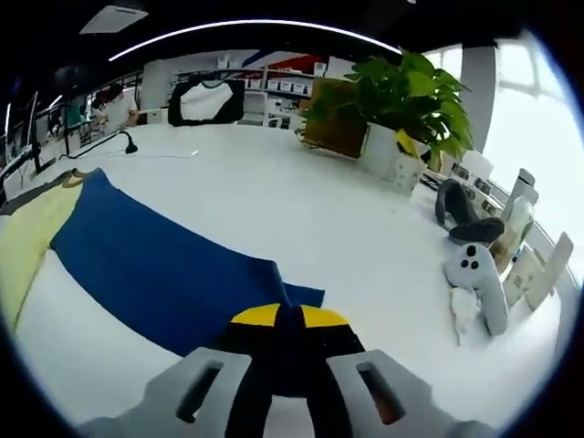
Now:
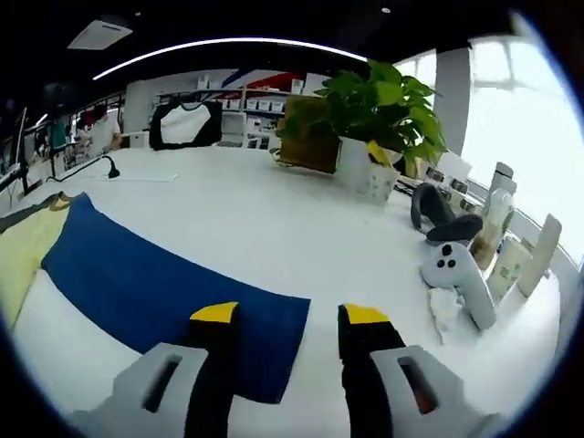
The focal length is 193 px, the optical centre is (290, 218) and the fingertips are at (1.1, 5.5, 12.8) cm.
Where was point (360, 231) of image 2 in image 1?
[388, 220]
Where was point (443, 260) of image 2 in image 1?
[467, 260]
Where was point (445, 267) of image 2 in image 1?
[468, 268]
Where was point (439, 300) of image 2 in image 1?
[460, 300]
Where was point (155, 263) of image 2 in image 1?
[173, 241]
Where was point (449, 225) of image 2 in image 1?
[470, 226]
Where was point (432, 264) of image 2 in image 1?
[456, 263]
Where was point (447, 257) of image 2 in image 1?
[471, 258]
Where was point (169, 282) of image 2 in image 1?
[187, 263]
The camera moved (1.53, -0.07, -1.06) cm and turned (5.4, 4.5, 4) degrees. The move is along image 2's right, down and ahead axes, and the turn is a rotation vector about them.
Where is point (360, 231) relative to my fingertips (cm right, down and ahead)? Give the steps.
In image 1: (388, 220)
Lens distortion: too large to triangulate
Depth ≈ 27.8 cm
Right of the camera ≈ 10.7 cm
Down from the camera ≈ 2.0 cm
Offset = (right, down, depth) − fingertips = (10.7, 2.0, 27.8) − (1.1, 5.5, 12.8) = (9.6, -3.5, 15.0) cm
Is that point where the fingertips would close? no
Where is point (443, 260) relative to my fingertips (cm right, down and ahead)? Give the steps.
In image 1: (467, 260)
Lens distortion: too large to triangulate
Depth ≈ 17.0 cm
Right of the camera ≈ 18.2 cm
Down from the camera ≈ 5.0 cm
Offset = (right, down, depth) − fingertips = (18.2, 5.0, 17.0) − (1.1, 5.5, 12.8) = (17.1, -0.5, 4.2) cm
Is that point where the fingertips would close? no
